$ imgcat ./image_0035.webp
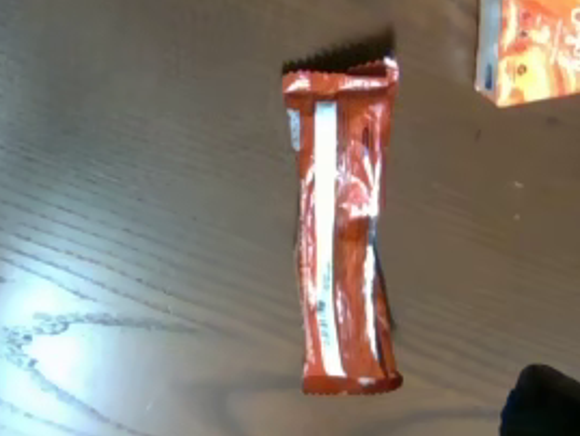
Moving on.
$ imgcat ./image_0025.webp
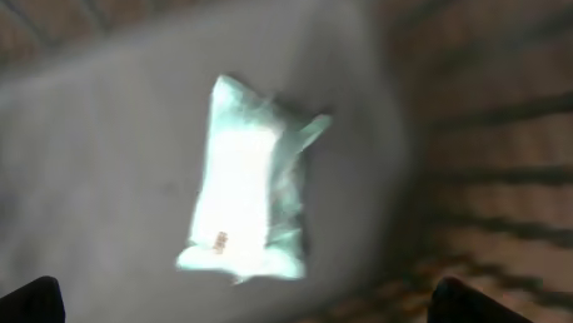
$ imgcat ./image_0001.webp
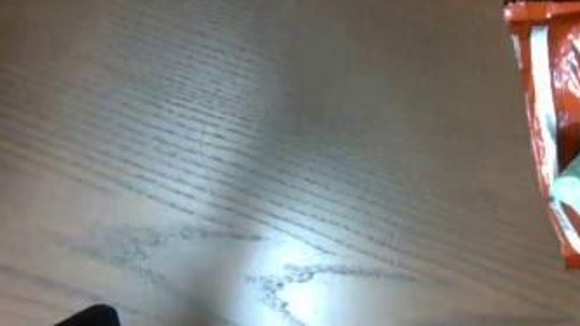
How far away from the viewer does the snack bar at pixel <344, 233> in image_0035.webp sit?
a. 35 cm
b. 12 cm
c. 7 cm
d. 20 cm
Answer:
a
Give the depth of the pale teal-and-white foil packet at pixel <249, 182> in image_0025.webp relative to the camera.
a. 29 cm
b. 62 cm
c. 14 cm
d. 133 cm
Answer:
a
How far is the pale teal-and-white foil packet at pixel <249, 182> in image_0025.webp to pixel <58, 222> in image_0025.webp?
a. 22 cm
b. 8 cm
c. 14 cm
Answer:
c
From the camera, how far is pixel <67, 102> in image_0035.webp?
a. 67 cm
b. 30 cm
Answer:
b
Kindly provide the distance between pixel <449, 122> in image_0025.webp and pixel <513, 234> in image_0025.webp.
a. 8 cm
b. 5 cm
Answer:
a
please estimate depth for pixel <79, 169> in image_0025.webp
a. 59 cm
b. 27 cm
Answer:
b
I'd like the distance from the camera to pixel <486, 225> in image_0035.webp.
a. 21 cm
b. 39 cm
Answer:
b
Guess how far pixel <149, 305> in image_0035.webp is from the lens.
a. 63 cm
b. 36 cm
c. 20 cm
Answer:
b
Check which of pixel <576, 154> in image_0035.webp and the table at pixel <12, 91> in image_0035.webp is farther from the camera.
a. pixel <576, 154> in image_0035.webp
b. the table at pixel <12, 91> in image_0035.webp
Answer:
a
